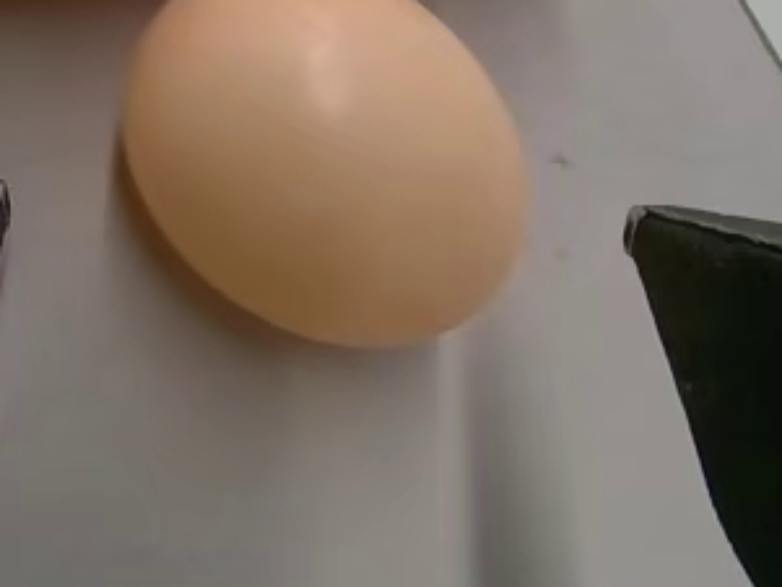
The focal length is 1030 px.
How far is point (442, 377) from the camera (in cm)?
13.2
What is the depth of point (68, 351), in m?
0.110
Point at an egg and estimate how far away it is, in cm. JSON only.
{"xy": [326, 157], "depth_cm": 10.5}
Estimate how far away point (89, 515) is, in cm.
10.4
